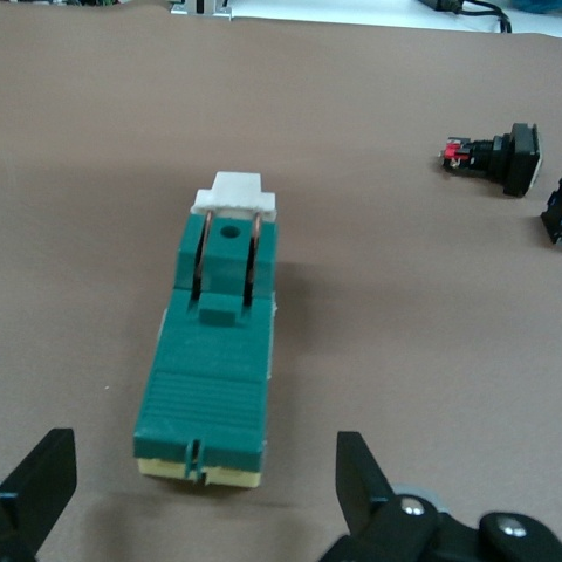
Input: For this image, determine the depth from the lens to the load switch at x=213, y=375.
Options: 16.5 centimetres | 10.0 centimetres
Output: 16.5 centimetres
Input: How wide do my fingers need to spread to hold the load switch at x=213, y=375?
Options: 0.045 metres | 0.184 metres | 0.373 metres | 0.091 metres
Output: 0.045 metres
